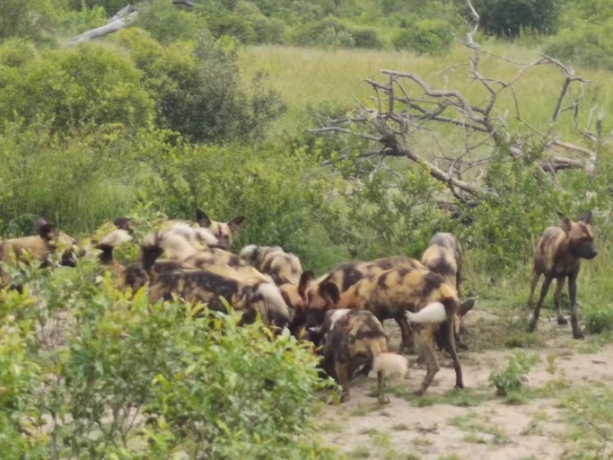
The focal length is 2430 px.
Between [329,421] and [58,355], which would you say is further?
[329,421]

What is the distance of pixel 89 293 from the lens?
8.89 metres

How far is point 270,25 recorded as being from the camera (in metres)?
51.3

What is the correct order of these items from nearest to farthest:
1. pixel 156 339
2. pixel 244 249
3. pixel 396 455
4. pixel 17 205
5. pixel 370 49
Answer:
pixel 156 339 < pixel 396 455 < pixel 244 249 < pixel 17 205 < pixel 370 49

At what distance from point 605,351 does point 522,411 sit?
8.58ft

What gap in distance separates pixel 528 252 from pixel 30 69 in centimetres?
864

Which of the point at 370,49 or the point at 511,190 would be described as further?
the point at 370,49

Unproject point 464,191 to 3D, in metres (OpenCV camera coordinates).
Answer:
(1.30, -0.31, 19.96)

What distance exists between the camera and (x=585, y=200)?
60.4ft

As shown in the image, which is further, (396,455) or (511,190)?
(511,190)

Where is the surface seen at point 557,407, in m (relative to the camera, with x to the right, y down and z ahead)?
(1.30, 0.92, 12.57)

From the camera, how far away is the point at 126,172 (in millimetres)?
21439

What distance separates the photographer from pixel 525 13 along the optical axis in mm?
54170

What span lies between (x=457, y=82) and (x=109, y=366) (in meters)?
30.3

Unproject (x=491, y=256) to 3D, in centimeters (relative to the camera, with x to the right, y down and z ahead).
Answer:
(139, 20, 1820)

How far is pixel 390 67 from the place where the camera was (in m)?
40.2

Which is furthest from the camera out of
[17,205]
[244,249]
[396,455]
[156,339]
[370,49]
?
[370,49]

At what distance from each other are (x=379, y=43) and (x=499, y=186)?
107 feet

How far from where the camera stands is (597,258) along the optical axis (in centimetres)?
1835

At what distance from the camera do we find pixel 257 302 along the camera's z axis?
1290cm

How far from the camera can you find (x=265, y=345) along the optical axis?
27.0ft

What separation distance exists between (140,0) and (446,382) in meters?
36.3

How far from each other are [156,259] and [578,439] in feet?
12.5
